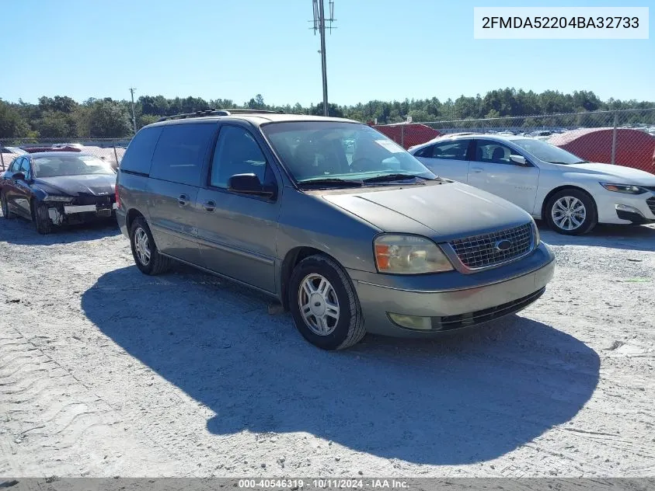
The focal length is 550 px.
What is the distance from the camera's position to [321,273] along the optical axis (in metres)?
4.10

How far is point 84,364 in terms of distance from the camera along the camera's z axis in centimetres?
414

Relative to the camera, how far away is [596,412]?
3.25 meters

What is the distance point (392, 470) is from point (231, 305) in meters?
2.98

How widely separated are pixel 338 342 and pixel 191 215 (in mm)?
2193

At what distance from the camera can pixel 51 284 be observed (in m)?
6.50

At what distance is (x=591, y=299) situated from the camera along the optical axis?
5.28m

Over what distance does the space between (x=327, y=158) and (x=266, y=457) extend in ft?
8.90

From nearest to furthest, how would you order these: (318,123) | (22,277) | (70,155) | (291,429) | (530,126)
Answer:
(291,429)
(318,123)
(22,277)
(70,155)
(530,126)

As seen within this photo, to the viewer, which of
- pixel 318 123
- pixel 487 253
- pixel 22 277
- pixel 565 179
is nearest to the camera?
pixel 487 253

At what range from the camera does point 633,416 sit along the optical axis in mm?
3184

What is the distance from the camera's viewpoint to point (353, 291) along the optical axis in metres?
3.93

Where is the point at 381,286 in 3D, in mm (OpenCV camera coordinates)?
(365, 278, 3746)

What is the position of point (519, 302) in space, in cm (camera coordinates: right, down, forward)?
(143, 43, 410)

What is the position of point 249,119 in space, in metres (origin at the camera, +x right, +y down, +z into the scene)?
(-0.73, -1.17, 5.10)

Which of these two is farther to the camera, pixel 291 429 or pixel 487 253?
pixel 487 253

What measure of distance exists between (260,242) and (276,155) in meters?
0.74

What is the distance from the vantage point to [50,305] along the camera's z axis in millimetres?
5657

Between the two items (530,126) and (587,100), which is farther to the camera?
(587,100)

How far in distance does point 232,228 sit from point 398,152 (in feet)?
5.80

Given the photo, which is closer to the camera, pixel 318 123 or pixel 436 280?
pixel 436 280

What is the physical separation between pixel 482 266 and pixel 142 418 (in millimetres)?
2449

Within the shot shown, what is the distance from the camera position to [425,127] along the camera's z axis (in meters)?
21.5
